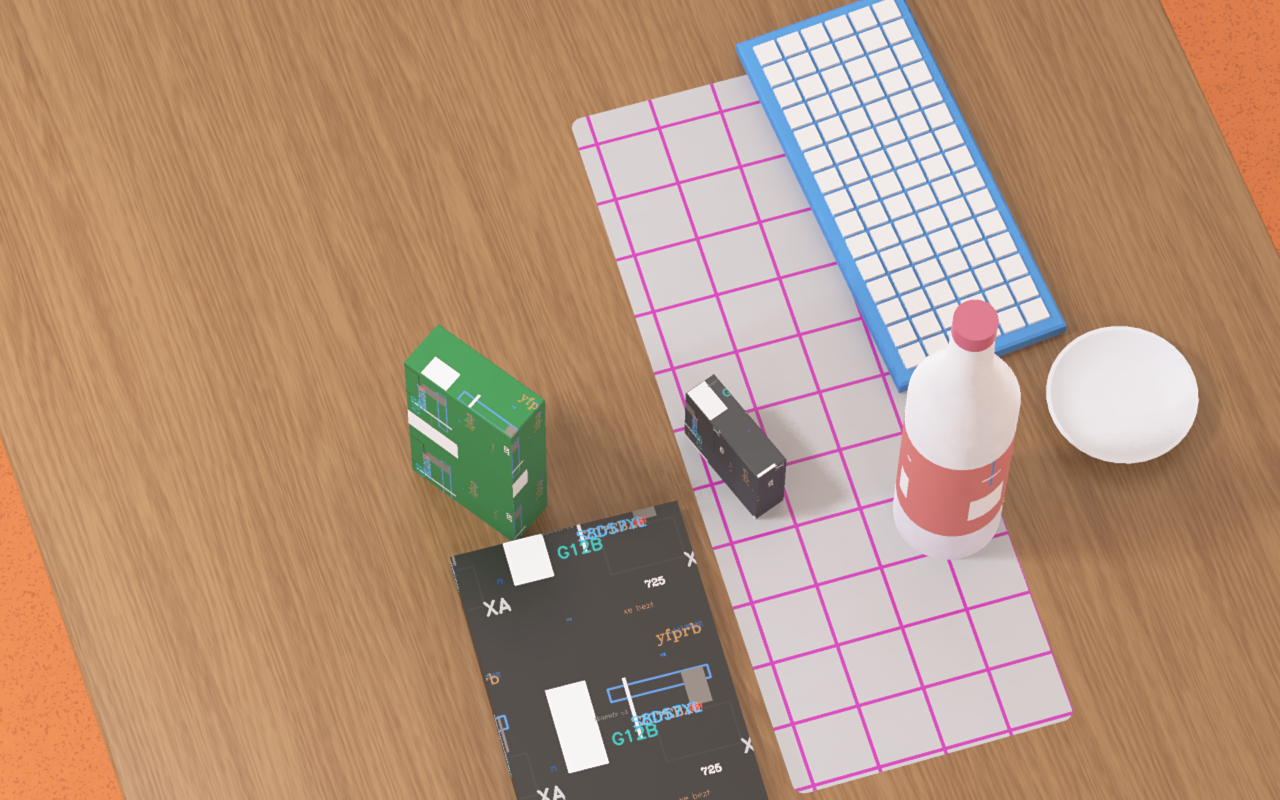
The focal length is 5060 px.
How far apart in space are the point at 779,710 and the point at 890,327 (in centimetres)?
29.9

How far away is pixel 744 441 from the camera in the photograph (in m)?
3.505

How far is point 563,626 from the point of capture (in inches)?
137.89

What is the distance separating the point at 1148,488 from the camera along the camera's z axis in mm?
3569

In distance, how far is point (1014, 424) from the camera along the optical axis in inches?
133.54

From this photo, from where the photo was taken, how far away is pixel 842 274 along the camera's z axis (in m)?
3.637

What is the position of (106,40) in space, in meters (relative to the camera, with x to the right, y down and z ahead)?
(-0.392, -0.264, 3.718)

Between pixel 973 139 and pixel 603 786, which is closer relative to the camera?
pixel 603 786

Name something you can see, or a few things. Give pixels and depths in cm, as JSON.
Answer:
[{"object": "bowl", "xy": [1122, 394], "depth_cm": 359.6}, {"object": "bottle", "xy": [957, 440], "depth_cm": 337.2}]

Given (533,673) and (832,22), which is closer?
(533,673)

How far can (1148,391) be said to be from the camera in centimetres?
359.7

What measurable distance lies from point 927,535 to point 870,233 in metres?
0.248

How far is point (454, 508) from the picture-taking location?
3.558 m

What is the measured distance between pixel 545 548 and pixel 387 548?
0.112m

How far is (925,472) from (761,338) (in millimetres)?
234

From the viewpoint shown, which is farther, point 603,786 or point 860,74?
point 860,74

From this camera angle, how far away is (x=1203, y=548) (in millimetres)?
3549

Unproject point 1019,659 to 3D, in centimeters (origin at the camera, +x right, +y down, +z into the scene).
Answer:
(26.4, 18.0, 351.2)
